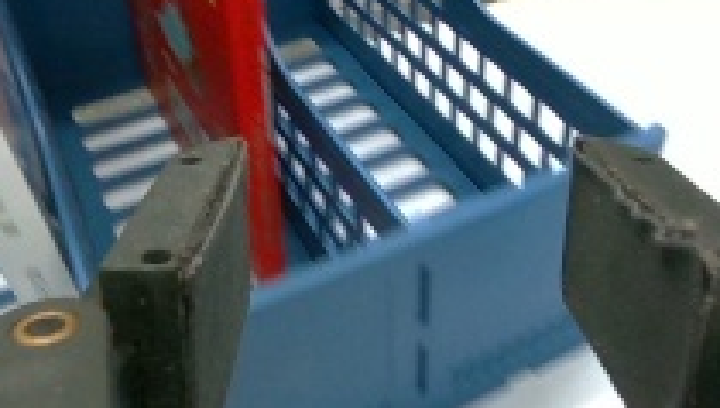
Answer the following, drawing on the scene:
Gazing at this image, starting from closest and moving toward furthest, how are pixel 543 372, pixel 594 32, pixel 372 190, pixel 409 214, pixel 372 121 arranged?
1. pixel 372 190
2. pixel 543 372
3. pixel 409 214
4. pixel 372 121
5. pixel 594 32

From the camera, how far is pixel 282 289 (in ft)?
0.59

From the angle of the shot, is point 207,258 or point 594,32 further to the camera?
point 594,32

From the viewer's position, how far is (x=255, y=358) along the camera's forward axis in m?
0.19

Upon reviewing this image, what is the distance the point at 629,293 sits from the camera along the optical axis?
8.4cm

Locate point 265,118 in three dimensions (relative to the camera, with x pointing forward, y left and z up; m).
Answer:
(0.241, 0.031, 0.028)

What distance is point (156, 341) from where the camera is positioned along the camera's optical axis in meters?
0.07

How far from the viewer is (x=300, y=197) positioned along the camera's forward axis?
29.0 centimetres

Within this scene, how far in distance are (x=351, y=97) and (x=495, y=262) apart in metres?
0.19

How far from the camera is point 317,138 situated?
24.1 cm

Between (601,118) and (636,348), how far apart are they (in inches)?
6.60

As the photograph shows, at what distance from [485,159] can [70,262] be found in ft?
0.58

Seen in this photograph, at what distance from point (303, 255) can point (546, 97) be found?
0.382 feet

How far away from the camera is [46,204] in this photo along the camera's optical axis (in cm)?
21.3

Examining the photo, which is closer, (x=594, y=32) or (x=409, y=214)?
(x=409, y=214)

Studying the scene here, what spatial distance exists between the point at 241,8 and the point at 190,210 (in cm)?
14.8

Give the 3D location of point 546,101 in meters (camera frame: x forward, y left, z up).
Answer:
(0.261, -0.066, 0.037)

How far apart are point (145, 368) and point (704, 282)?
0.173ft

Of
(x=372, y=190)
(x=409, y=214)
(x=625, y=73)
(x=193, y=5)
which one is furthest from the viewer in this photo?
(x=625, y=73)

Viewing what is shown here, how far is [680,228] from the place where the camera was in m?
0.08

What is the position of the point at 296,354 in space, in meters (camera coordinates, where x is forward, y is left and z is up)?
(0.198, 0.017, -0.039)

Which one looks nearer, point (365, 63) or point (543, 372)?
point (543, 372)

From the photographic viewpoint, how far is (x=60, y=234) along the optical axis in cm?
21.5
